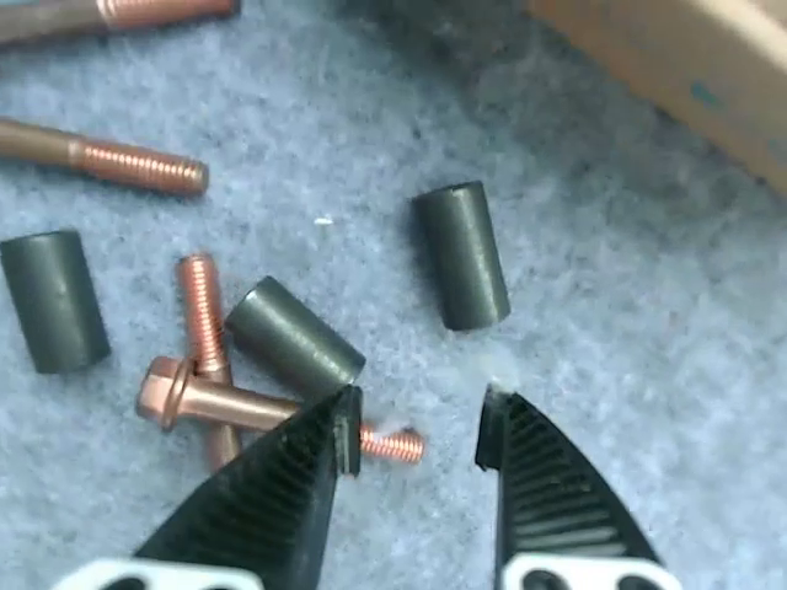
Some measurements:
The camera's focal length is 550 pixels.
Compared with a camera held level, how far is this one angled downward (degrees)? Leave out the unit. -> 76
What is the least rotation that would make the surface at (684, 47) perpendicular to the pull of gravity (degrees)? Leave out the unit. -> 90
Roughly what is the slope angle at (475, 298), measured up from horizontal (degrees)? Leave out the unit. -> 0
